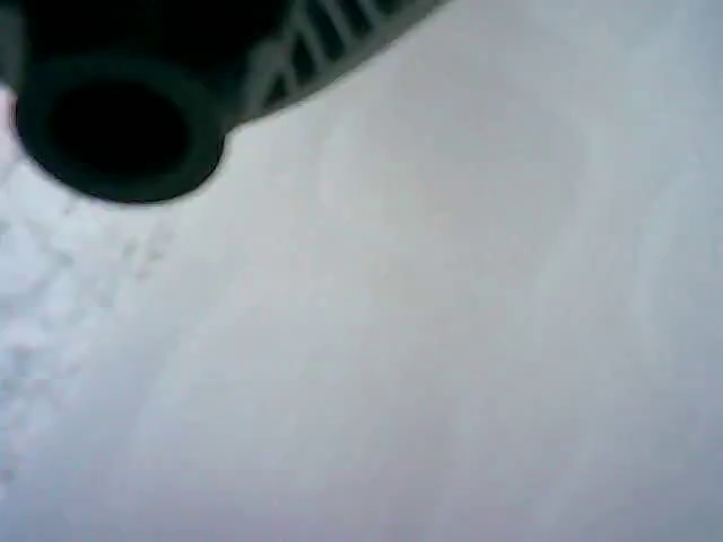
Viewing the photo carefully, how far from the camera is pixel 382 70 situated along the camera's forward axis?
19.8 cm

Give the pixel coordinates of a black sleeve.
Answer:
[119,129]
